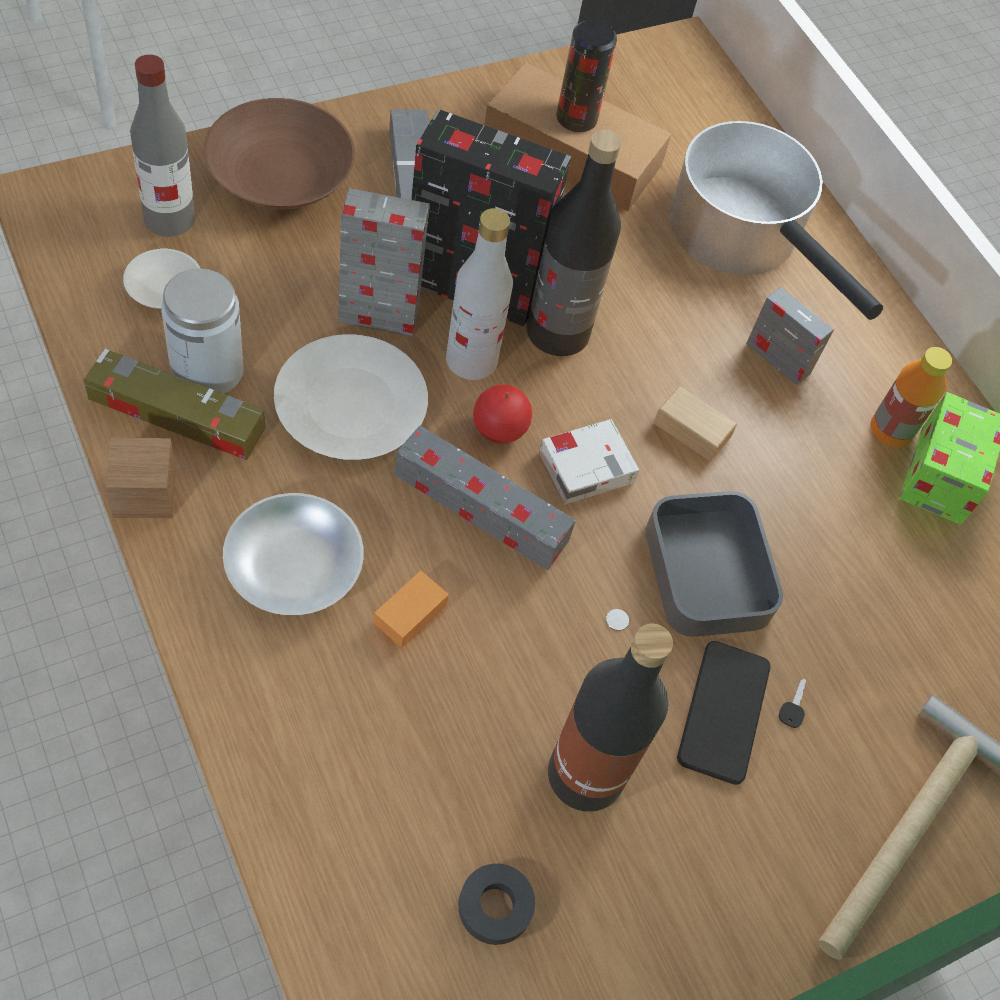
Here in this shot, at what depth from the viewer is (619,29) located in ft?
9.949

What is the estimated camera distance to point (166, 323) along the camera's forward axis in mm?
1375

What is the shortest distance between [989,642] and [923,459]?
20.8 cm

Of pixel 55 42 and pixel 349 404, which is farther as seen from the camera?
pixel 55 42

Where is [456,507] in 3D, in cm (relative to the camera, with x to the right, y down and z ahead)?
(-4.6, 0.8, 141.7)

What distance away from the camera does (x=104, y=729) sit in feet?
7.243

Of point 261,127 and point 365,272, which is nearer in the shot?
point 365,272

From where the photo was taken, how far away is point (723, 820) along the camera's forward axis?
1.285 meters

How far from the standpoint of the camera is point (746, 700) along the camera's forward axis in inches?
52.96

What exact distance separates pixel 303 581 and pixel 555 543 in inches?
10.24

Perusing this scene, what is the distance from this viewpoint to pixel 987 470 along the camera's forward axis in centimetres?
145.1

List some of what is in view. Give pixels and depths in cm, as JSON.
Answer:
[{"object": "box", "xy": [381, 261], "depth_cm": 144.1}, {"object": "bottle", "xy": [612, 723], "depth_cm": 110.8}]

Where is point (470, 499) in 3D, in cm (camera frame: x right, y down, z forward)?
(-3.1, -0.1, 138.8)

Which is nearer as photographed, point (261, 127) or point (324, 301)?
point (324, 301)

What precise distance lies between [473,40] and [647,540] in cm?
210.5

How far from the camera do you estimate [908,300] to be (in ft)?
5.467

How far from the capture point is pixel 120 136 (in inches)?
113.96

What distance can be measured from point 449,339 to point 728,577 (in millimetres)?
406
